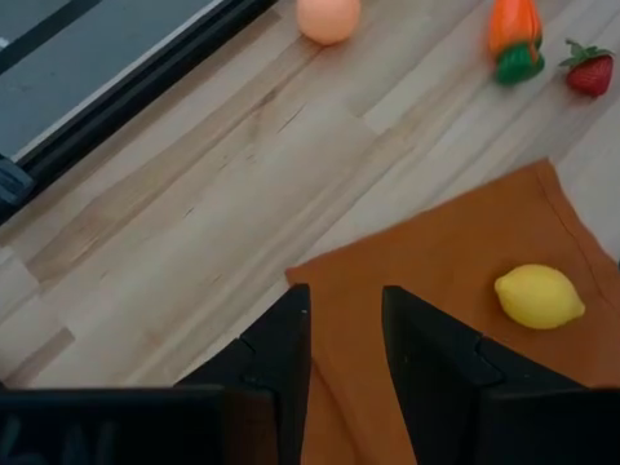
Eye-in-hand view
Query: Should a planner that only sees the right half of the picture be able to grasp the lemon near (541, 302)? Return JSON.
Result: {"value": "yes"}
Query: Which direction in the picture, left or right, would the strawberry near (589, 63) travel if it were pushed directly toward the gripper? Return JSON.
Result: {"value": "left"}
